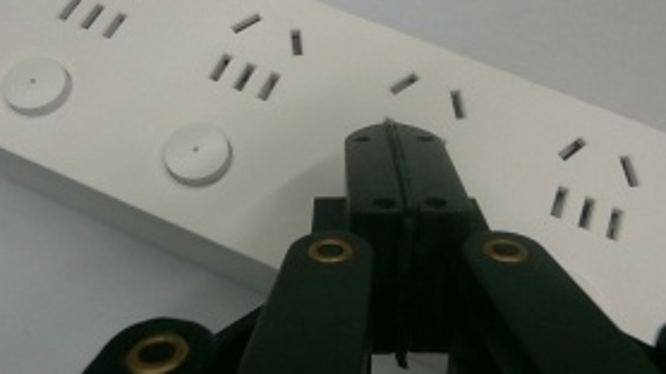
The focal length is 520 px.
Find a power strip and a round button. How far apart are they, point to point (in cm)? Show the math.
Power strip: at (156, 87), depth ≈ 12.3 cm
Round button: at (37, 80), depth ≈ 12.0 cm
Difference in the image plane ≈ 2.7 cm
Depth difference = 12.3 - 12.0 = 0.3 cm
Distance = sqrt(difference in the image plane^2 + depth difference^2) = sqrt(2.7^2 + 0.3^2) = 2.7 cm
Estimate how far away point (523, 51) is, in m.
0.168
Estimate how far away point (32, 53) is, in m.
0.125
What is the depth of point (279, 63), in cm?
12.8
